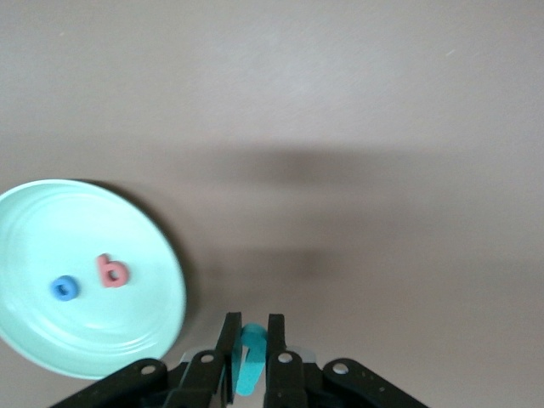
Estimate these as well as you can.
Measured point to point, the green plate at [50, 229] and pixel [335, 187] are 26.0 centimetres apart.
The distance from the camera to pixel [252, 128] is 27.0 centimetres.
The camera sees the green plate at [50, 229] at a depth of 29.9 centimetres.
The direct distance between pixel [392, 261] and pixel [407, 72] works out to 15.6 centimetres.
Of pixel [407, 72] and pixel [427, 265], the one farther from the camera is pixel [427, 265].
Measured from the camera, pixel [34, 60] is 26.7 centimetres away.
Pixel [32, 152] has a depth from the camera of 28.9 centimetres.
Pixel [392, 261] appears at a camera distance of 29.1 centimetres.
